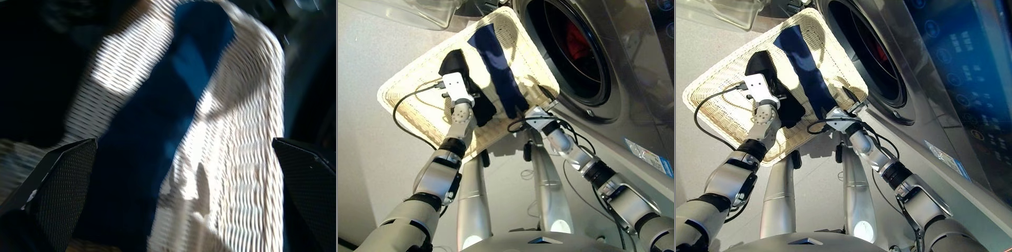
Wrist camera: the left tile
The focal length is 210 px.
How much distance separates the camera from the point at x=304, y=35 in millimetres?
241
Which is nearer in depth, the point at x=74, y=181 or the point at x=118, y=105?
point at x=74, y=181
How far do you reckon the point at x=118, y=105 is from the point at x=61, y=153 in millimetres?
153
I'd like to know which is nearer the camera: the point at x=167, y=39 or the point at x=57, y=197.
point at x=57, y=197
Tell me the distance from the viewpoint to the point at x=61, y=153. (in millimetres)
79
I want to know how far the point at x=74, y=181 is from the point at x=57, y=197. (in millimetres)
13
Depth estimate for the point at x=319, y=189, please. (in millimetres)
73
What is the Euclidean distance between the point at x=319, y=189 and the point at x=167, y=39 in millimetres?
238
